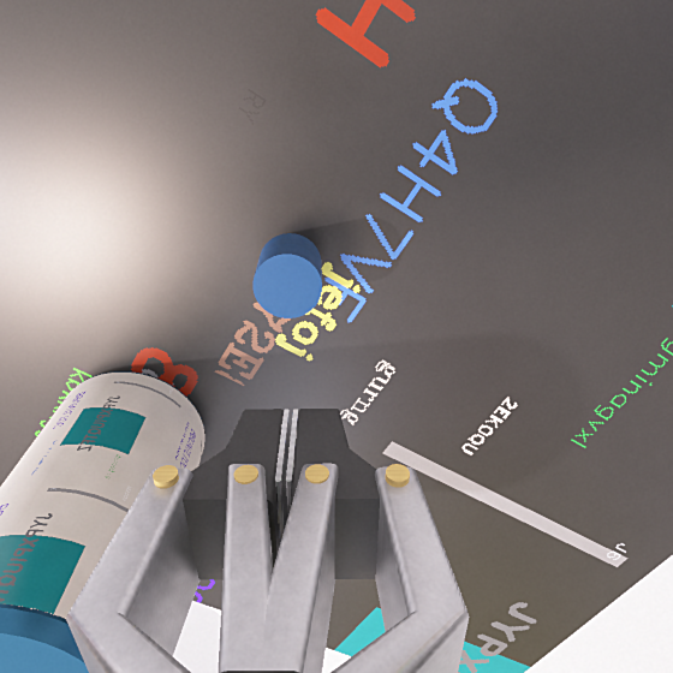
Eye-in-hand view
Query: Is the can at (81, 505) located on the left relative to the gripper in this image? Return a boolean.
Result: True
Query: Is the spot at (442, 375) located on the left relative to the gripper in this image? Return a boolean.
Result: False
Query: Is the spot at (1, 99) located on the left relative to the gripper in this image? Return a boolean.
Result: True
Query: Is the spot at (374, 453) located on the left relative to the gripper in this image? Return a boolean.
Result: False
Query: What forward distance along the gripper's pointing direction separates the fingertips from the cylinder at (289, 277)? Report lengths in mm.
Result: 82 millimetres.
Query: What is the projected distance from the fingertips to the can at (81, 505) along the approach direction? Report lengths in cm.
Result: 2.2 centimetres.
